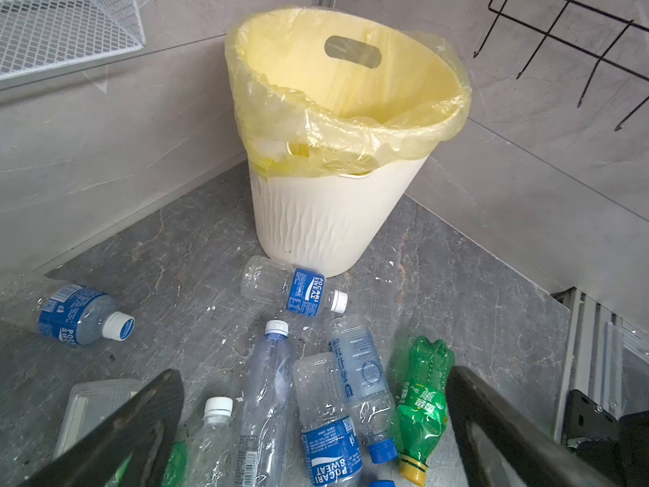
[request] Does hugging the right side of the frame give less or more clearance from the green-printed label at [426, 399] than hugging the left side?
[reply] less
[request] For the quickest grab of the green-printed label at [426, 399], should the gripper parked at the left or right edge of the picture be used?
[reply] right
